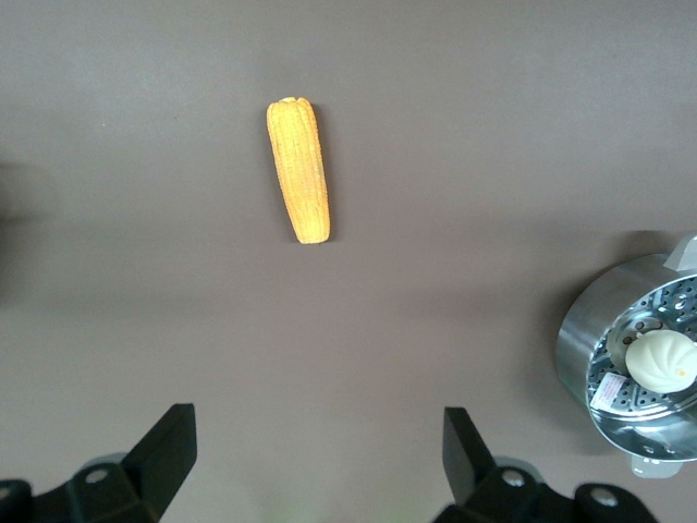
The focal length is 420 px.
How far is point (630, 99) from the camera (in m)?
0.457
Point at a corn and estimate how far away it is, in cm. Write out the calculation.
Position in the image: (298, 171)
Edge pixels: (286, 97), (315, 243)
Size in pixels = sqrt((315 - 286)^2 + (243 - 97)^2) = 149 px
Physical size ≈ 15.5 cm
Depth = focal length * physical size / size in pixels = 420 * 15.5 / 149 = 43.7 cm
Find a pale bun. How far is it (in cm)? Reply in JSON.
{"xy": [660, 361], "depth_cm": 50.4}
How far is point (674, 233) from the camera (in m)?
0.502
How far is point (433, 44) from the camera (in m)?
0.441
